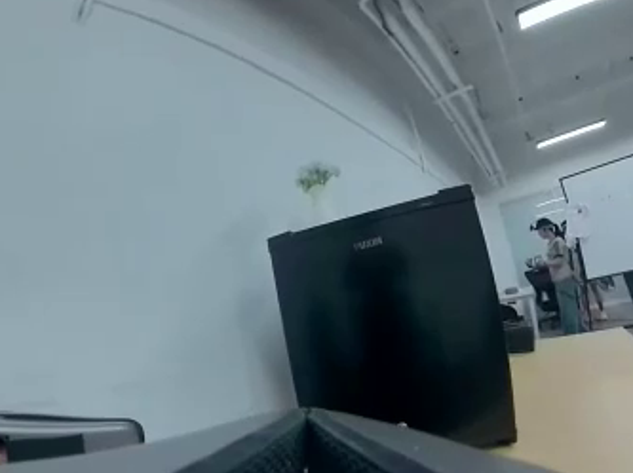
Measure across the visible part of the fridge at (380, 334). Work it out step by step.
Real size ≈ 39.9 cm
Opposite edges: (288, 351), (498, 313)
Size in pixels = sqrt((498 - 288)^2 + (351 - 313)^2) = 213 px
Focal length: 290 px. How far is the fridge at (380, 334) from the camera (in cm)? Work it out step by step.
Depth = focal length * real size / size in pixels = 290 * 39.9 / 213 = 54.3 cm
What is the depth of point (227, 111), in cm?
96.6
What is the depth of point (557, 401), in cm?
52.0
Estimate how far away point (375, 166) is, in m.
1.753
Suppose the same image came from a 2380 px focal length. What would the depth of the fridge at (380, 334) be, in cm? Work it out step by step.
Depth = focal length * real size / size in pixels = 2380 * 39.9 / 213 = 445.8 cm
